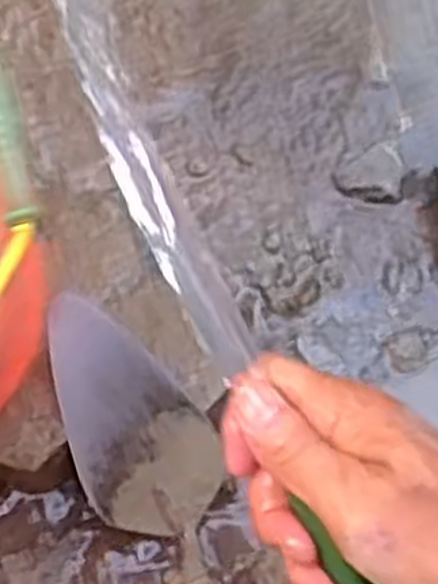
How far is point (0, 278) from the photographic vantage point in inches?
15.27

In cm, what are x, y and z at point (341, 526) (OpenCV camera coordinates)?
(4.3, 8.2, 36.0)

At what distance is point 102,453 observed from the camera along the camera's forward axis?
625mm

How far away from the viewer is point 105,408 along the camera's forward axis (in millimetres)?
619

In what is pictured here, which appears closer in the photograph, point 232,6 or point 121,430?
point 121,430

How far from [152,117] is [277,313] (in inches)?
6.89

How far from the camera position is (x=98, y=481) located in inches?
24.70

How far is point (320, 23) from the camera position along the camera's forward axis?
775 millimetres

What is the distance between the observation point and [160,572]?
64.7 centimetres

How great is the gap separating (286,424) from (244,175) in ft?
1.256

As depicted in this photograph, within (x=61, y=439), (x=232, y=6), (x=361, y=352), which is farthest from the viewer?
(x=232, y=6)

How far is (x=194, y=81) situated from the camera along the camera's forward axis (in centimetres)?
75.7

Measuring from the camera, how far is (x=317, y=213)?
2.389 ft

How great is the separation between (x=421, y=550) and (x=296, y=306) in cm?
36.2

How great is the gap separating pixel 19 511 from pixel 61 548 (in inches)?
1.48

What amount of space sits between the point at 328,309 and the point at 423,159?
13.0 cm

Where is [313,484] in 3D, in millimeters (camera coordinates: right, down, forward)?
(34, 69, 367)

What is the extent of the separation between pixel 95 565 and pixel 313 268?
0.826 ft

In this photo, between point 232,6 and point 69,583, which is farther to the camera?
point 232,6

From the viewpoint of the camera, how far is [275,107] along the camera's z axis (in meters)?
0.755

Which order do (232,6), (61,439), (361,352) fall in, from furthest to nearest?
(232,6) > (361,352) > (61,439)

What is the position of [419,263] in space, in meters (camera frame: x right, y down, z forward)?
(0.141, -0.020, 0.723)
